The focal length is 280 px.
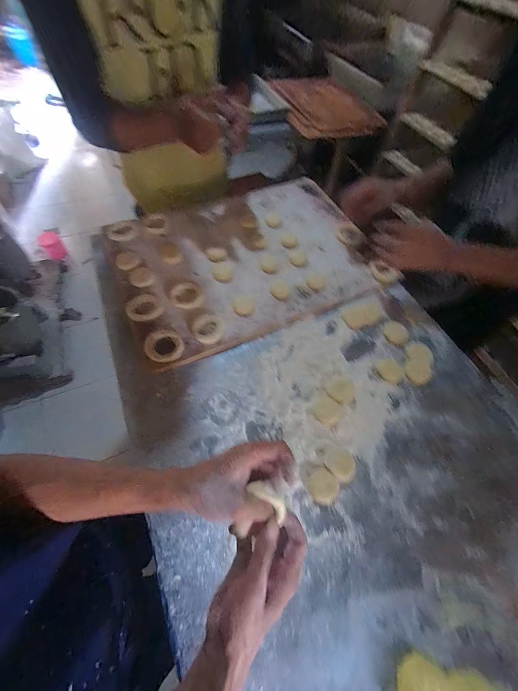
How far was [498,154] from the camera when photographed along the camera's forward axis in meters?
0.55

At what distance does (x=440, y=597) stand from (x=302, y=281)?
0.56 metres

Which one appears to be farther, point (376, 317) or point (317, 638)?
point (376, 317)

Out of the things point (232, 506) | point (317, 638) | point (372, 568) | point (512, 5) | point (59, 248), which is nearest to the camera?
point (232, 506)

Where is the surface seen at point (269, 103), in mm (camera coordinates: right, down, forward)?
(59, -1338, 1525)

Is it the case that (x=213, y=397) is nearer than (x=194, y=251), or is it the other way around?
(x=213, y=397)

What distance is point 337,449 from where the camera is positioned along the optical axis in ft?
1.44

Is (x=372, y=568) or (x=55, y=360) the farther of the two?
(x=55, y=360)

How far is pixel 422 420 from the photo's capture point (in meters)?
0.48

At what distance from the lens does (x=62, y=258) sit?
1.79 meters

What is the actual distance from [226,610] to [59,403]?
152.4cm

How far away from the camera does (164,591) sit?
337mm

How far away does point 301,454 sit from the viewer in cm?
43.3

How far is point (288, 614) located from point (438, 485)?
10.92 inches

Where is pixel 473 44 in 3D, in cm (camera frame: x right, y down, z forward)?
(104.8, -147.2, 134.4)

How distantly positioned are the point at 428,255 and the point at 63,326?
1.77 meters

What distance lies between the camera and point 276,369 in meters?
0.51

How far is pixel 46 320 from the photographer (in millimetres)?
1503

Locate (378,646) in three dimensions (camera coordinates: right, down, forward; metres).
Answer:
(0.143, 0.358, 0.328)

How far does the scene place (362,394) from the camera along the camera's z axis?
1.595 feet

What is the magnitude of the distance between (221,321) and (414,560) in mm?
477

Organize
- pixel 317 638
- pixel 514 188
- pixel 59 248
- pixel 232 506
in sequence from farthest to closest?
1. pixel 59 248
2. pixel 514 188
3. pixel 317 638
4. pixel 232 506

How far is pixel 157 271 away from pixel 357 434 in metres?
0.52
